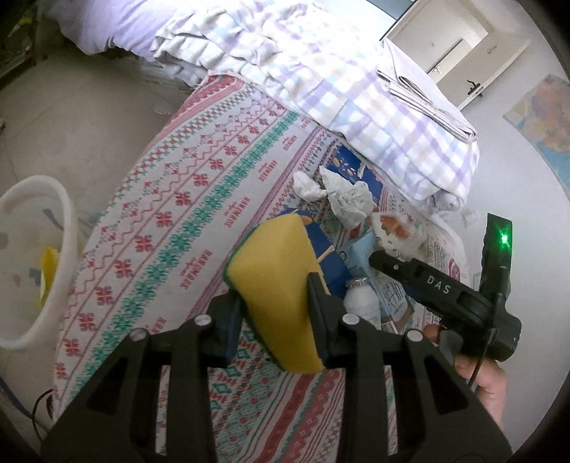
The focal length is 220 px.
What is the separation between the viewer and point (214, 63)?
28.6 centimetres

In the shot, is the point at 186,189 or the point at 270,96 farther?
the point at 270,96

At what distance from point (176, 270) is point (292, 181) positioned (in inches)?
6.51

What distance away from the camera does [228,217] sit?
201mm

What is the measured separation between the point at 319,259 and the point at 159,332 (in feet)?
0.504

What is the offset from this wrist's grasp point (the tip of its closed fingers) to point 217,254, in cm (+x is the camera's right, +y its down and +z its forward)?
(-5.0, -0.9, 5.1)

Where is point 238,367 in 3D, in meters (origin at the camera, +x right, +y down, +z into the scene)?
(-0.030, 0.114, 0.147)

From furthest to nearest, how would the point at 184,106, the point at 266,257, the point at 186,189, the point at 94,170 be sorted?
the point at 94,170, the point at 184,106, the point at 186,189, the point at 266,257

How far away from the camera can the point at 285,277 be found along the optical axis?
0.095 metres

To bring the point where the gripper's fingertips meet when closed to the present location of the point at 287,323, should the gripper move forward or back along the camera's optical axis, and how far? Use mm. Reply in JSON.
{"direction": "back", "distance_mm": 33}

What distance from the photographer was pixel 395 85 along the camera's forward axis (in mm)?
247

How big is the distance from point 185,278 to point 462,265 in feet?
2.090

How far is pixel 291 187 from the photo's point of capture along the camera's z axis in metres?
0.254

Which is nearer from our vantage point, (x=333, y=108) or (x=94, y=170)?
(x=333, y=108)

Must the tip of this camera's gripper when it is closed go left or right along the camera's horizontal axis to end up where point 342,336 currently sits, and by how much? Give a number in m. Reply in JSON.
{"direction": "right", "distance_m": 0.025}

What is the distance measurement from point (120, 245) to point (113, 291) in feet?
0.127

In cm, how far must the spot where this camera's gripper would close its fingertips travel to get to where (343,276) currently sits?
10.6

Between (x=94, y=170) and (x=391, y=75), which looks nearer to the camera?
(x=391, y=75)

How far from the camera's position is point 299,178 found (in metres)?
0.244

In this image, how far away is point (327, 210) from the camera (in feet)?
0.869

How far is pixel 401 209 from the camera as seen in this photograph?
356mm

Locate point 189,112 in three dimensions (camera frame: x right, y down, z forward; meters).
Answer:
(-0.109, -0.141, 0.235)

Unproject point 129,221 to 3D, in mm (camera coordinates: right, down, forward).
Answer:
(-124, -2, 156)

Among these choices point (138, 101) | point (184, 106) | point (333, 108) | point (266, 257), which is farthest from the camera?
point (138, 101)

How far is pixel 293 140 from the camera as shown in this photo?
0.294 metres

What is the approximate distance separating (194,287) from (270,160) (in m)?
0.169

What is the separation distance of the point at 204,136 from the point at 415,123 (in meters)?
0.305
